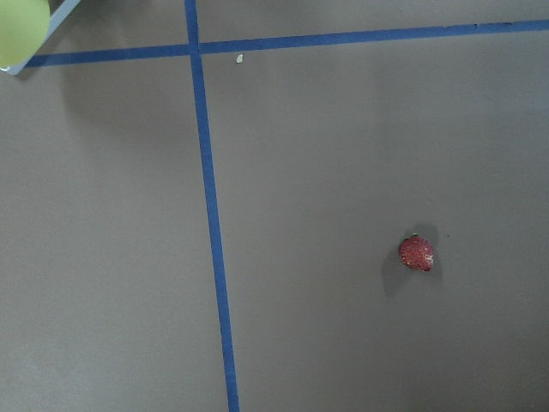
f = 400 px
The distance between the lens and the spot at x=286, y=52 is 36.3 centimetres.
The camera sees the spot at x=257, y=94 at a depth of 36.2 centimetres.
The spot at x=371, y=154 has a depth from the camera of 37.5 centimetres.
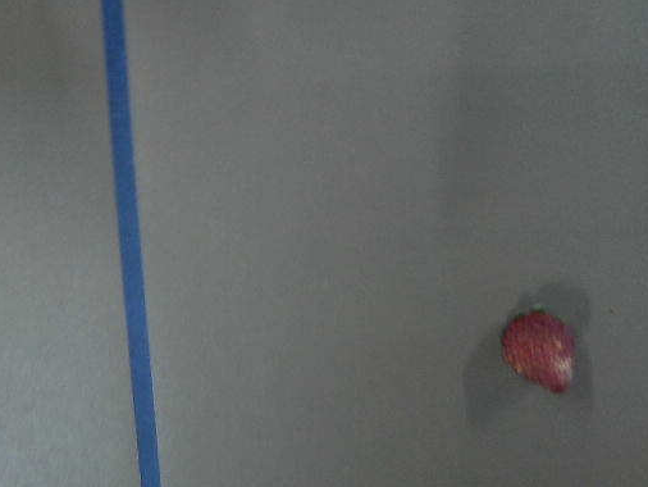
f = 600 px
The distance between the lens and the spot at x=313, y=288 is 28.0 centimetres.
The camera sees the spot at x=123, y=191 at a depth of 26.9 centimetres.
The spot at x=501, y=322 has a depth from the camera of 28.6 centimetres.
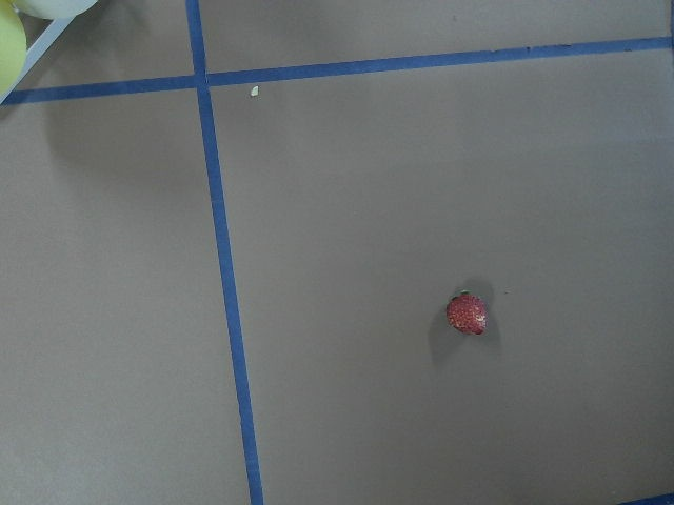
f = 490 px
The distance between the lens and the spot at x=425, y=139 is 39.5 centimetres.
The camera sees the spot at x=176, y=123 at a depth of 37.2 centimetres.
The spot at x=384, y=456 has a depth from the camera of 39.9 centimetres.
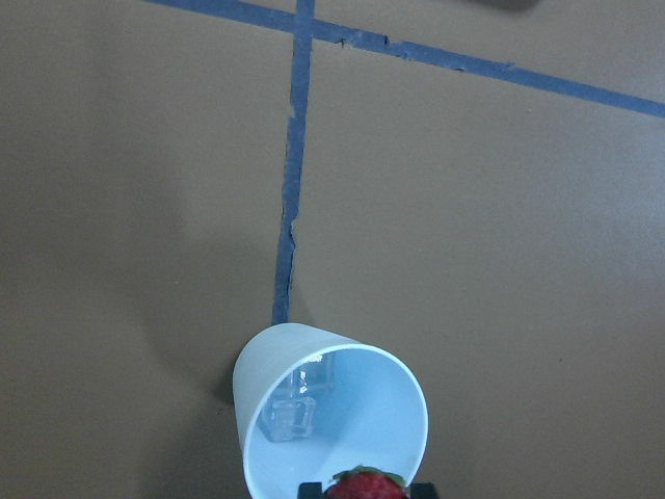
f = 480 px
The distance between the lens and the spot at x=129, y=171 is 22.5 centimetres.
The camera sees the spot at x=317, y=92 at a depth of 25.4 centimetres.
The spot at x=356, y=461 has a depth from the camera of 21.8 centimetres.
